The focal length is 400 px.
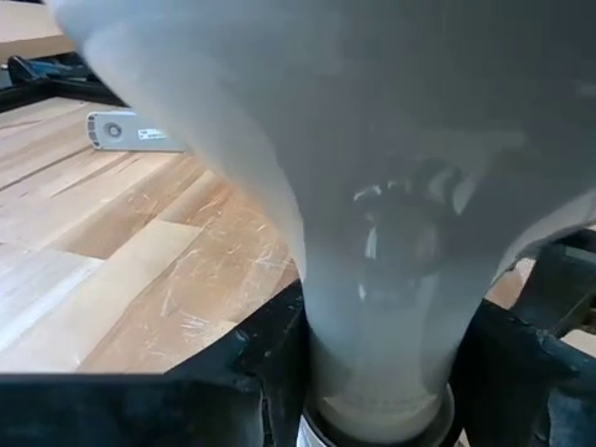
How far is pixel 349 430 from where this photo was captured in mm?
85

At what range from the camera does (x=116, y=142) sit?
373mm

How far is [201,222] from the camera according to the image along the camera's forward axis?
11.27 inches

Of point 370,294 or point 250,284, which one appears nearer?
point 370,294

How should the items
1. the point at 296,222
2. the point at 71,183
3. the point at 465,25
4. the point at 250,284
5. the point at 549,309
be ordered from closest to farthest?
the point at 465,25 < the point at 296,222 < the point at 549,309 < the point at 250,284 < the point at 71,183

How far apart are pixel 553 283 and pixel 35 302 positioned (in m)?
0.252

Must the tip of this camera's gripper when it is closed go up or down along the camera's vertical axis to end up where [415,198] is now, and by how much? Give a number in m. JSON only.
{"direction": "up", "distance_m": 0.023}

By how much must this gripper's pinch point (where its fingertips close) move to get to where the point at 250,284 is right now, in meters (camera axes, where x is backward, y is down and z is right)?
(-0.130, 0.016, -0.045)

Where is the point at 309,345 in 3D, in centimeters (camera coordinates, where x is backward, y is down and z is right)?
(-8.5, 2.6, 0.3)

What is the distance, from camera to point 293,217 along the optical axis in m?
0.063

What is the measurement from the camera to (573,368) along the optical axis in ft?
0.187

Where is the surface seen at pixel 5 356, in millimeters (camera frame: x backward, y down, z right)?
(-197, 63, -137)

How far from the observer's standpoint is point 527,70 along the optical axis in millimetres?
44

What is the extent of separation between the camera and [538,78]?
1.76 inches

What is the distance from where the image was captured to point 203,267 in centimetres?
24.7

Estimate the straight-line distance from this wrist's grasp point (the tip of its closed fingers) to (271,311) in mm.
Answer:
34

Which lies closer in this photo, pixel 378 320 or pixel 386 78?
pixel 386 78

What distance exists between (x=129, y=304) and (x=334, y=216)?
0.639 ft

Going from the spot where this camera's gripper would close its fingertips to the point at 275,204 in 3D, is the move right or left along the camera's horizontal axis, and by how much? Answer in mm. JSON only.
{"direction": "left", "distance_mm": 21}

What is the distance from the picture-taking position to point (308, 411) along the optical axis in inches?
3.56

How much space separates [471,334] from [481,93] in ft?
0.158

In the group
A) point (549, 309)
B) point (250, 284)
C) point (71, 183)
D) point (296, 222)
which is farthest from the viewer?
point (71, 183)

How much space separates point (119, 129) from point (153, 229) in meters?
0.142

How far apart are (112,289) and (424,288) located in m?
0.211

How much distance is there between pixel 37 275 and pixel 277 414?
0.746 ft

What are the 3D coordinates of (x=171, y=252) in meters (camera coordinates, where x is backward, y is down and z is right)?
(-0.258, 0.018, -0.078)

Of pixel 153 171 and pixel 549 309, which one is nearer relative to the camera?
pixel 549 309
